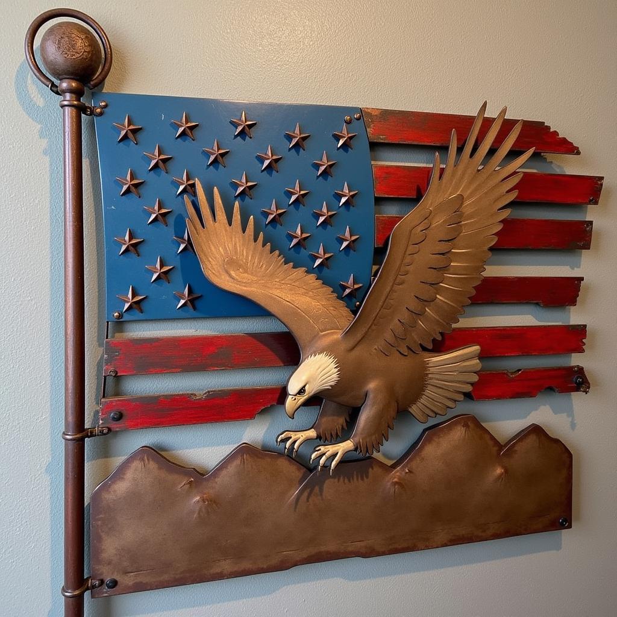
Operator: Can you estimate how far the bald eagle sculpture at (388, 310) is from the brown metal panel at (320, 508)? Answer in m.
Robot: Somewhere around 0.319 metres.
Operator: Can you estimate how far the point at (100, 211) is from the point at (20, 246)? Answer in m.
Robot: Somewhere around 0.121 metres.
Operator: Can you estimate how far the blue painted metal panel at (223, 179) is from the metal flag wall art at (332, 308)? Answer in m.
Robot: Somewhere around 0.246 metres.
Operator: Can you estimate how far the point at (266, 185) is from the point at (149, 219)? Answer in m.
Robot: Somewhere around 0.176 metres.
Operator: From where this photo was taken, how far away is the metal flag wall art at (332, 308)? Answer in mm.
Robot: Estimated at 1082 millimetres.
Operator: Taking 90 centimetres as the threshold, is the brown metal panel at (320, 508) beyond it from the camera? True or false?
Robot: True
